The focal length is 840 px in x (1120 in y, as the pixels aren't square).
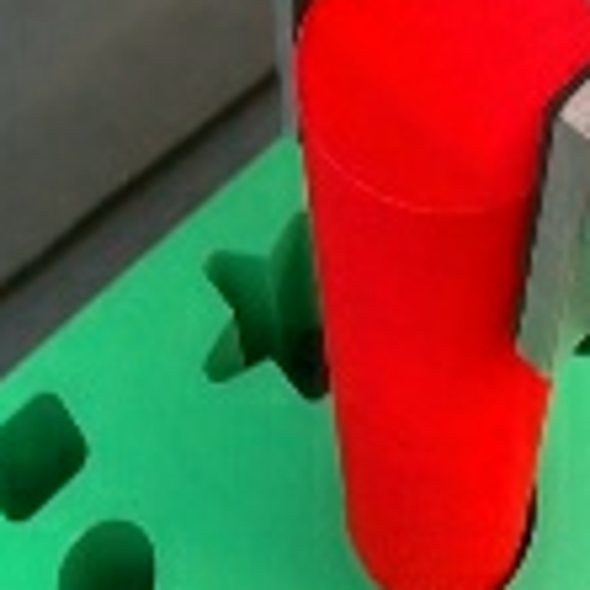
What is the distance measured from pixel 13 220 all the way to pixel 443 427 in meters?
0.23

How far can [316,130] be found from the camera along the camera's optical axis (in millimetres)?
127

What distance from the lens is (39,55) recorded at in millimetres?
332

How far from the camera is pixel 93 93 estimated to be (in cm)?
34.0

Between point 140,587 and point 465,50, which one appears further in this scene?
point 140,587

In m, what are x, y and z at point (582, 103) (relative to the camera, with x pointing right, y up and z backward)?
(0.039, 0.019, -0.110)

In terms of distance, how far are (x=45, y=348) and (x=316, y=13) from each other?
155 mm

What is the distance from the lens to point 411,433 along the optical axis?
15.4 centimetres

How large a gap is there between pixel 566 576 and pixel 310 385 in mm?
120

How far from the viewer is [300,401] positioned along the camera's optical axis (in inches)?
9.54

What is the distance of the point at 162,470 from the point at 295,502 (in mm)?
39

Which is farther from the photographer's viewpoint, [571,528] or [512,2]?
[571,528]

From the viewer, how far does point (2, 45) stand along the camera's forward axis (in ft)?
1.07

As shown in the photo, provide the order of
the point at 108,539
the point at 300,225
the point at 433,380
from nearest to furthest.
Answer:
the point at 433,380, the point at 108,539, the point at 300,225

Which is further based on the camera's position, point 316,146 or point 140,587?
point 140,587

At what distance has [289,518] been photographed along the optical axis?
8.88 inches

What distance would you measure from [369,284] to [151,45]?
0.24 m

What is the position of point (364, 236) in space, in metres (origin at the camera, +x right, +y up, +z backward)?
(0.011, 0.007, -0.127)

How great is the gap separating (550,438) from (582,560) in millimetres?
28

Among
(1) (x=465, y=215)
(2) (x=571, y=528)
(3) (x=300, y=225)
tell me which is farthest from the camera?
(3) (x=300, y=225)

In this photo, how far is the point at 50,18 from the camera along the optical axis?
33.3 centimetres

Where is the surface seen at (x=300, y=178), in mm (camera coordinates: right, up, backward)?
(3, 29, -284)

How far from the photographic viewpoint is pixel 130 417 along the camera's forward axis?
9.72 inches
